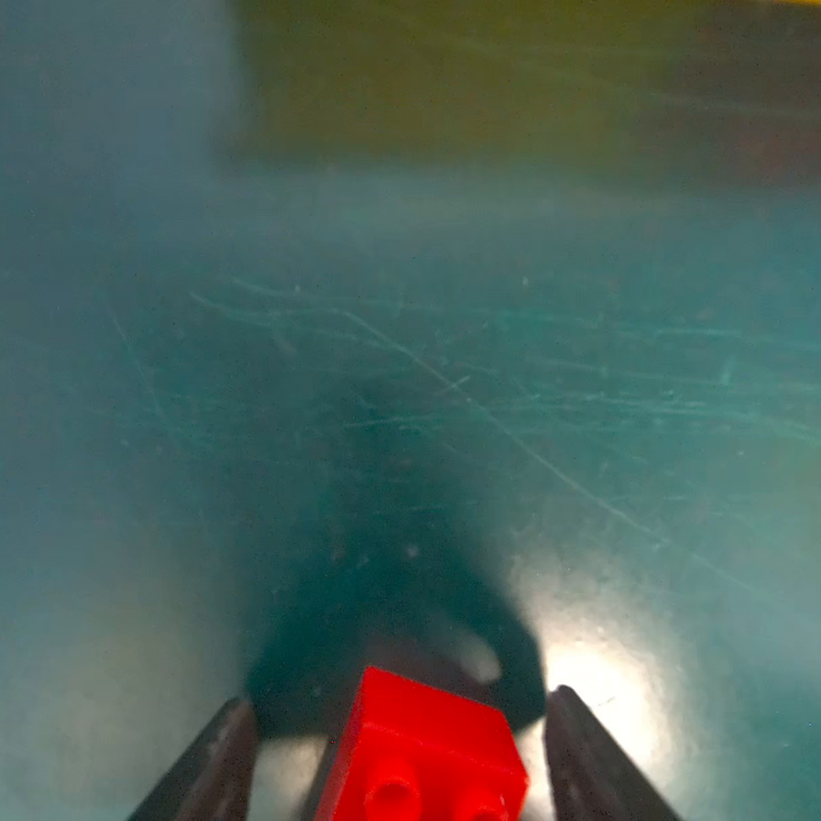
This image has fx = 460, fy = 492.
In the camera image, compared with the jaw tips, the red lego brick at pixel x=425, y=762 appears lower.
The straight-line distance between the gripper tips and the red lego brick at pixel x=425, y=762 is 1.5 centimetres.
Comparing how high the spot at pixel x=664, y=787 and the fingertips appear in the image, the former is lower.
